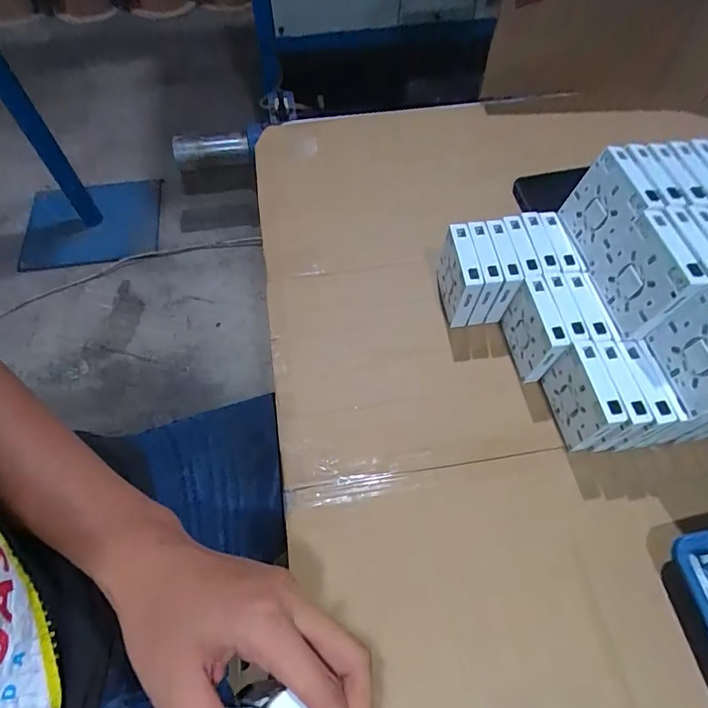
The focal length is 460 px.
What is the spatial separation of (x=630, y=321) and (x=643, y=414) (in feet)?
0.298

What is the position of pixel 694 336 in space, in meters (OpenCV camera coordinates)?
(0.300, -0.016, 0.406)

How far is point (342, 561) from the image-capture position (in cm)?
43.7

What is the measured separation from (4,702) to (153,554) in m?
0.102

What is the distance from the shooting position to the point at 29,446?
306 mm

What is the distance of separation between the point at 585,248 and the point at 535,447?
0.731 feet

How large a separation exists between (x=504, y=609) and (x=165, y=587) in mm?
323

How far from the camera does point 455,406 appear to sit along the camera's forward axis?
51.9cm

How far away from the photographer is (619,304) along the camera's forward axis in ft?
1.487

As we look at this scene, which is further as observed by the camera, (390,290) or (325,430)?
(390,290)

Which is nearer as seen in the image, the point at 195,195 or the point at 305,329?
the point at 305,329

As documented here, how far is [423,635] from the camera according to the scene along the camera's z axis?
423 mm

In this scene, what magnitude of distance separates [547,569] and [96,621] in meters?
0.379

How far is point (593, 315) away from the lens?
0.466 meters

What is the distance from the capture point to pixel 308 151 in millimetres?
729

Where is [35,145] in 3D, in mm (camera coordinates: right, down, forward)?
(-921, -603, 1331)

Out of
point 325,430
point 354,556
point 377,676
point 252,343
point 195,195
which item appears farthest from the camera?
point 195,195

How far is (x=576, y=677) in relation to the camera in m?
0.402

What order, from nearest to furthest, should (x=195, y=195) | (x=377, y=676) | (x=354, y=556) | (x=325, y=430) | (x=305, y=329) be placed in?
(x=377, y=676) < (x=354, y=556) < (x=325, y=430) < (x=305, y=329) < (x=195, y=195)

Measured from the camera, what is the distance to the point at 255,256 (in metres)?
1.525

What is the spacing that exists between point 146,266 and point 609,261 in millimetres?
1438

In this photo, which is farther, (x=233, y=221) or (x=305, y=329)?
(x=233, y=221)

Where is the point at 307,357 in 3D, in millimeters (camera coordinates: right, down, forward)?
(-55, 5, 548)
